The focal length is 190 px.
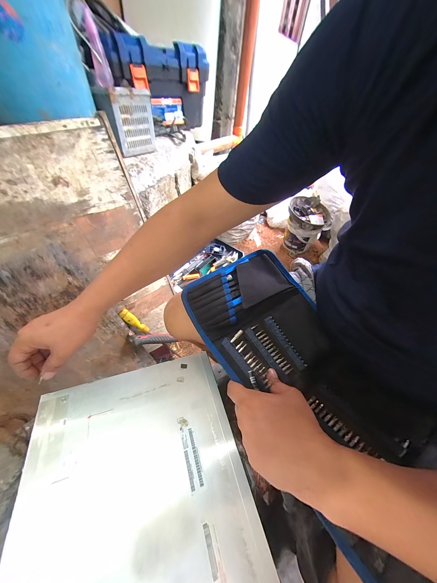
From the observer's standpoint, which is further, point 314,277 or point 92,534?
point 314,277

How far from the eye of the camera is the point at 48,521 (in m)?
0.227

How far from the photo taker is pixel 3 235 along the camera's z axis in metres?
0.401

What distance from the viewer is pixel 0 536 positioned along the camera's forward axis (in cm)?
22.9

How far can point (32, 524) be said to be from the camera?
0.223 metres

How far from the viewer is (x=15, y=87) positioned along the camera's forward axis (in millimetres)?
401

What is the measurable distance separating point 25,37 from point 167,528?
33.16 inches

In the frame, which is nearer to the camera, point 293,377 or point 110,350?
point 293,377

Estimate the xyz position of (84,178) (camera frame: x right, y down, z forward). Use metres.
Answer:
(-0.309, -0.261, 0.439)

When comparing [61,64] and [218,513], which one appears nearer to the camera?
[218,513]

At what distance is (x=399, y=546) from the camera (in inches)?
5.67

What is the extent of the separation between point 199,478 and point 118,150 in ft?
2.148

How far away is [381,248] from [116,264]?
327mm

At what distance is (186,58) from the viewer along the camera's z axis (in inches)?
29.25

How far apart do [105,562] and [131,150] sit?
2.893 ft

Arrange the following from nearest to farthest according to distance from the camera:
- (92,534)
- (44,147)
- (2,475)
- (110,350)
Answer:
(92,534) < (2,475) < (44,147) < (110,350)

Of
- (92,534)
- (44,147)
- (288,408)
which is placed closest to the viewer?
(288,408)

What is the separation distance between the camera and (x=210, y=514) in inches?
9.57

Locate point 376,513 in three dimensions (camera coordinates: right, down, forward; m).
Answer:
(0.120, 0.169, 0.147)

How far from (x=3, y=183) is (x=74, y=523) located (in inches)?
22.60

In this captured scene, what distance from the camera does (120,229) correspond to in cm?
51.3

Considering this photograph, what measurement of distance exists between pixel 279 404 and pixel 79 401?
1.014 feet

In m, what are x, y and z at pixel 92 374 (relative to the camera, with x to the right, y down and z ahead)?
(-0.367, 0.243, 0.559)
